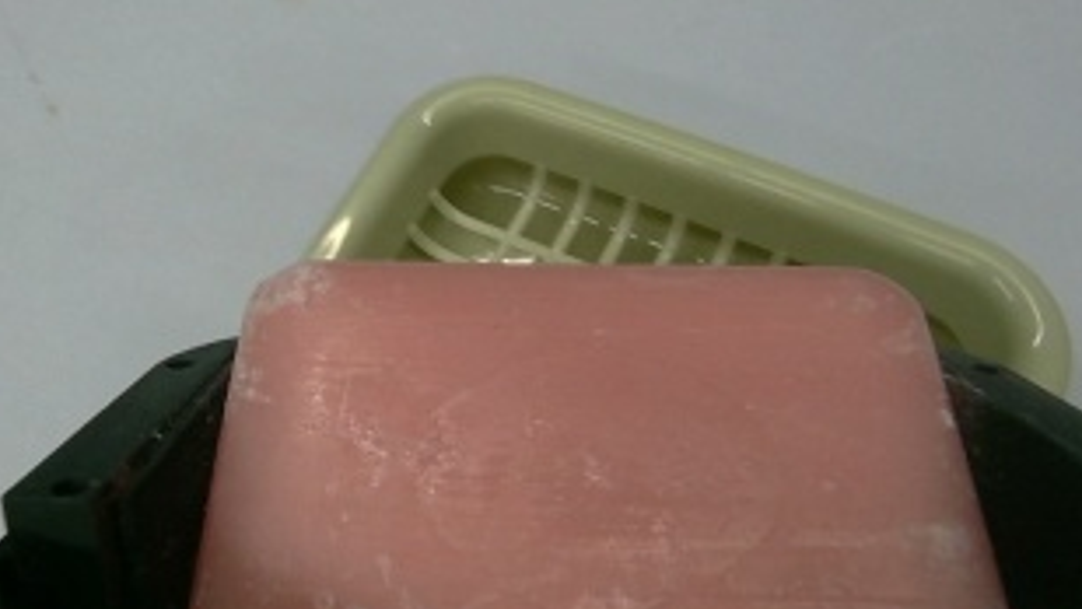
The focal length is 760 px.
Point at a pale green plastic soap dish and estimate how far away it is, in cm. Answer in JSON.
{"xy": [516, 173], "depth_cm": 15.6}
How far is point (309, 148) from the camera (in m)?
0.19
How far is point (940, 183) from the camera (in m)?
0.17
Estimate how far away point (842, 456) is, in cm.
7.0
